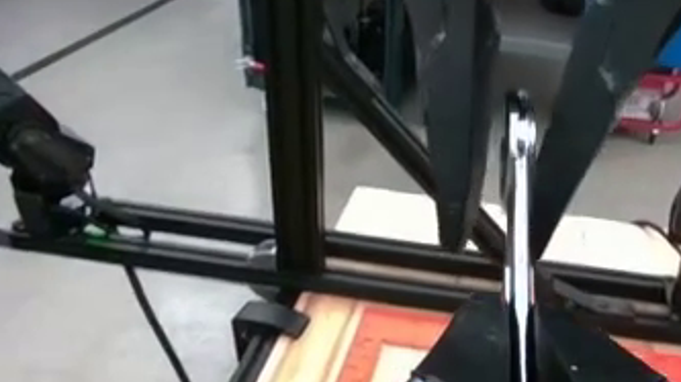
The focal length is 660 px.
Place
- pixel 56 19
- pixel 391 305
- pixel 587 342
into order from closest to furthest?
pixel 587 342 < pixel 391 305 < pixel 56 19

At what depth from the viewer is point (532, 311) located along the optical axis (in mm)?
93

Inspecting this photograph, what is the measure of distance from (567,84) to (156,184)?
7.053 ft

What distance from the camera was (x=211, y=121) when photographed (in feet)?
8.332

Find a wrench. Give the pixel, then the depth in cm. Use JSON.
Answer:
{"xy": [518, 193], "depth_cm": 11.4}

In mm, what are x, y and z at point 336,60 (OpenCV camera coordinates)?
(-1, -97, 500)

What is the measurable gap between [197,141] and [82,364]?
103.0 cm

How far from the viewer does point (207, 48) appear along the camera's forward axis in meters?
3.176

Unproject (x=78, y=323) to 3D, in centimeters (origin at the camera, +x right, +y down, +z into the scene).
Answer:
(-60.2, 31.4, 167.0)

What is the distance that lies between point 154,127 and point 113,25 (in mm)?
1116

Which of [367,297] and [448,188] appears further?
[367,297]

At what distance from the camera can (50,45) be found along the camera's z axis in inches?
124.56

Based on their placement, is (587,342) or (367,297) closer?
(587,342)

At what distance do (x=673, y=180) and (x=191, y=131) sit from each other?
1.728m

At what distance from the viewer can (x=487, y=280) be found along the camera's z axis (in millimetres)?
591

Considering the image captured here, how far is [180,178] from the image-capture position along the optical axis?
221.2 cm

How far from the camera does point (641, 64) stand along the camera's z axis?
112mm

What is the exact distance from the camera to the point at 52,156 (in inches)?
24.20
